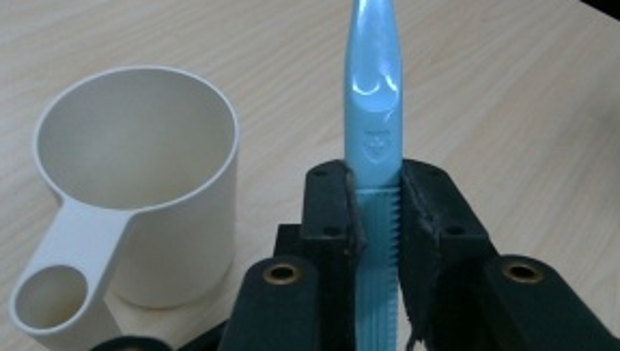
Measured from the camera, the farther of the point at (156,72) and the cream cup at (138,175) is the cream cup at (138,175).
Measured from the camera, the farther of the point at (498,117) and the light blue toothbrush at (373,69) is the point at (498,117).
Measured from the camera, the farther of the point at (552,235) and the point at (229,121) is the point at (552,235).
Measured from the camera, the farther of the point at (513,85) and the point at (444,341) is the point at (513,85).
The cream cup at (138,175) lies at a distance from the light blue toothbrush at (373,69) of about 17.8 cm.
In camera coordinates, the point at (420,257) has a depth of 8.3 cm.
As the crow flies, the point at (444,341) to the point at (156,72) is 17.2 cm.
